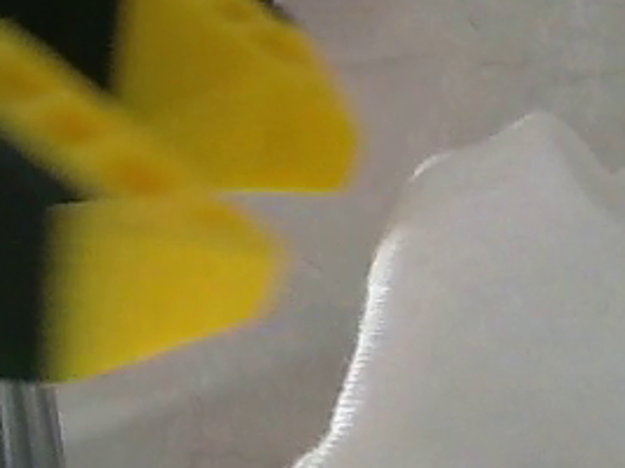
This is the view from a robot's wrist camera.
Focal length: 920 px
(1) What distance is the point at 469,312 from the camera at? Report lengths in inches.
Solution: 3.8 in.
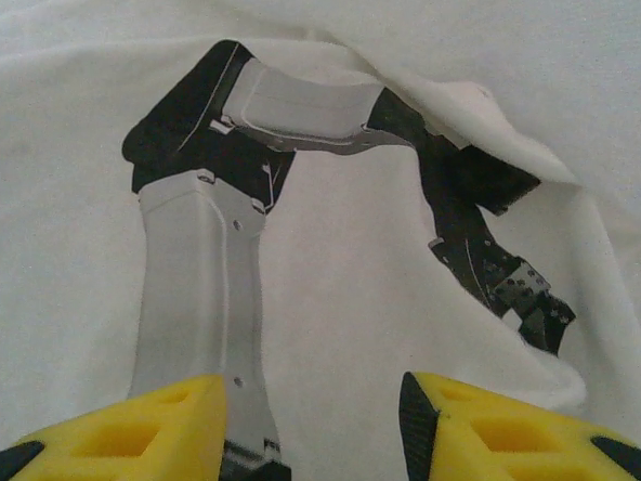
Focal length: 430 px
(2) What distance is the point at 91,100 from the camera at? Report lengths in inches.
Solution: 6.4 in.
